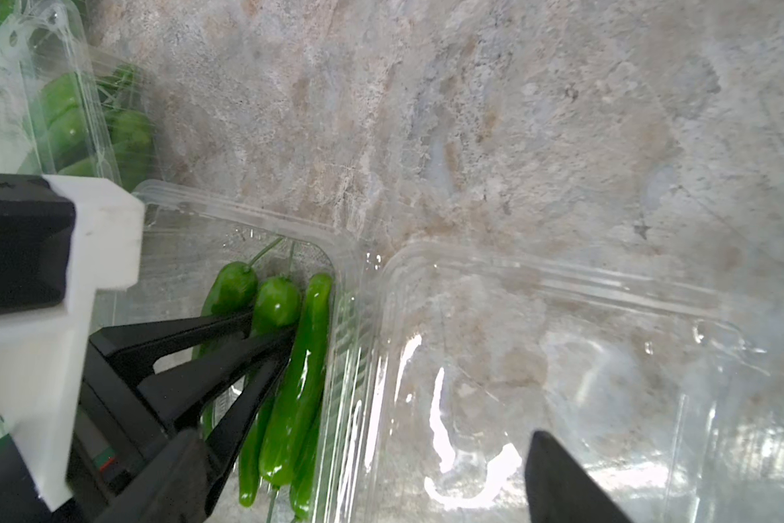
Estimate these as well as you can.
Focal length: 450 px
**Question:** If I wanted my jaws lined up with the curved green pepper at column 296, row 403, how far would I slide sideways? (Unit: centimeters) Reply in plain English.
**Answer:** Centering the tool tip on the curved green pepper at column 296, row 403 calls for a sideways translation of 4 cm left.

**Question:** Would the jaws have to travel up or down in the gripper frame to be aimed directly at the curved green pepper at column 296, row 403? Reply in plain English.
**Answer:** To aim directly at the curved green pepper at column 296, row 403, the end effector must shift, in its own frame, down.

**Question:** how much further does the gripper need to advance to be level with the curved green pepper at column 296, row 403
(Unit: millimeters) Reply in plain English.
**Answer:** Along the tool axis, the curved green pepper at column 296, row 403 sits beyond the tool tip by 86 mm.

